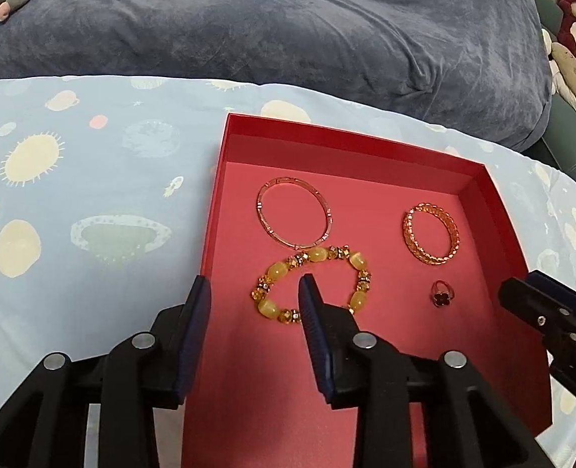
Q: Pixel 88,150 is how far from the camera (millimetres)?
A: Approx. 214 millimetres.
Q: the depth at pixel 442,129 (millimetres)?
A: Approx. 344 millimetres.
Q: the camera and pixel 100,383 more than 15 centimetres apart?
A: No.
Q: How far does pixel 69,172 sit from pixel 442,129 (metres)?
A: Approx. 0.412 metres.
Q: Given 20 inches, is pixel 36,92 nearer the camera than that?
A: Yes.
